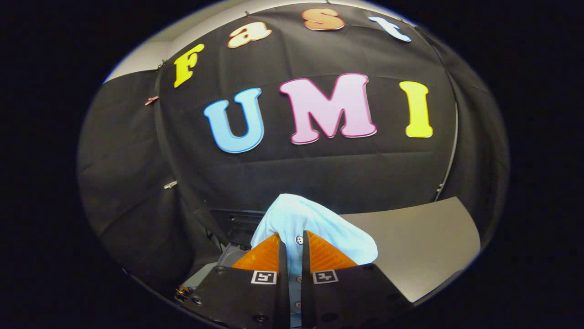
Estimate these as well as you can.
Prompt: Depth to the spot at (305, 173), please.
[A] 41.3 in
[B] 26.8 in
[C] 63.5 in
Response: [B]

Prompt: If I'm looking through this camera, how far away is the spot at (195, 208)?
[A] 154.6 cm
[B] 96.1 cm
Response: [B]

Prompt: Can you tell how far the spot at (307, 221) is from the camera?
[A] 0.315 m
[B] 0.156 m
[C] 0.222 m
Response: [B]

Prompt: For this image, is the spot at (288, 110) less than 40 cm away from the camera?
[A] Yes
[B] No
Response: [B]

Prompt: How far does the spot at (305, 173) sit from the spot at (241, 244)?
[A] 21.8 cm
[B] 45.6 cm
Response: [B]

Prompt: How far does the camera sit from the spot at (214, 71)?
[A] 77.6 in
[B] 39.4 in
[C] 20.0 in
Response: [C]

